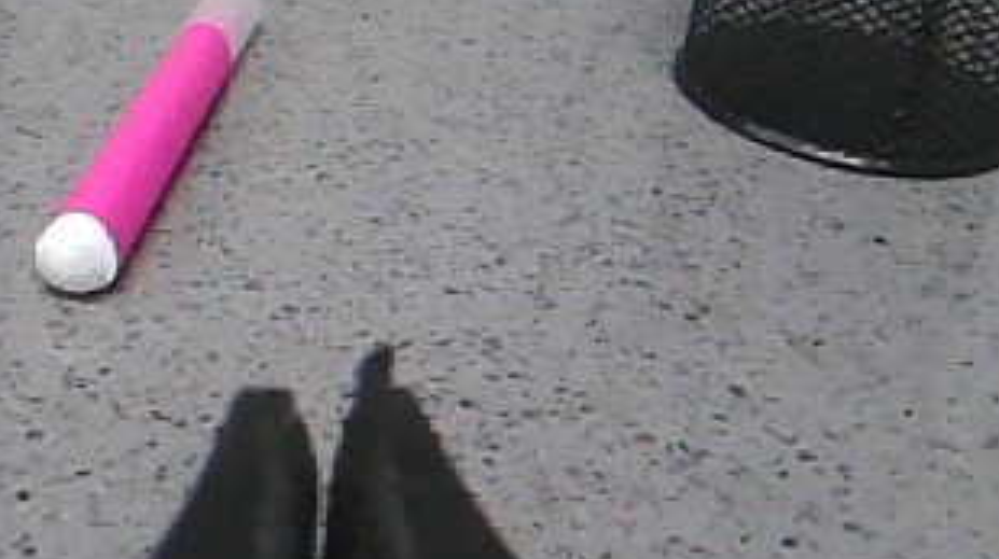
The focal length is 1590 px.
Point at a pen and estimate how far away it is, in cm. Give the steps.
Location: (150, 137)
Edge pixels: (120, 113), (185, 156)
Apparent size = sqrt((185 - 120)**2 + (156 - 113)**2) = 78 px
Real size ~ 1.6 cm
Depth = focal length * real size / apparent size = 1590 * 1.6 / 78 = 32.6 cm
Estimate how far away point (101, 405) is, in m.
0.258
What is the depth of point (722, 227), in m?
0.332
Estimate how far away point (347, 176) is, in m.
0.338
